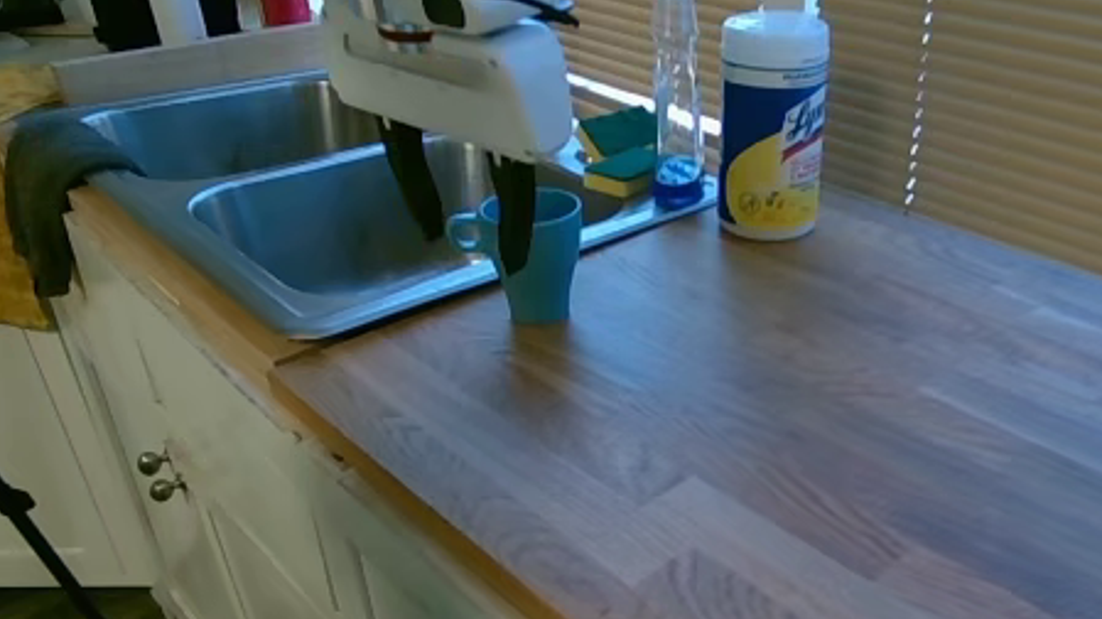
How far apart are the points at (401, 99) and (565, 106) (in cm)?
12.6
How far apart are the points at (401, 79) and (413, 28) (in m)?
0.05
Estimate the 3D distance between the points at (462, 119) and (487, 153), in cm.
2.6
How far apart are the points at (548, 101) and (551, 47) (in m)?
0.03
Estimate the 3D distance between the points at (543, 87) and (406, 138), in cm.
15.1
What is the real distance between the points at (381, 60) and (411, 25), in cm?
6.0
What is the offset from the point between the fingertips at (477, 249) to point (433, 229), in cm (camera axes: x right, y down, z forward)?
-3.5, -1.6, 1.3
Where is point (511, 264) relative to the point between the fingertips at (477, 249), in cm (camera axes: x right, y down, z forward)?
3.2, 1.5, -3.6
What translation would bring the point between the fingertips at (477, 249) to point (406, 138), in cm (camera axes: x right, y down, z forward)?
-4.1, -7.1, -3.3
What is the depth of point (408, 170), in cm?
67.9
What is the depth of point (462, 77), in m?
0.58
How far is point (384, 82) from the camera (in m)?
0.63
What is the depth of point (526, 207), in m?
0.64
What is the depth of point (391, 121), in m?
0.66
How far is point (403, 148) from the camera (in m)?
0.67
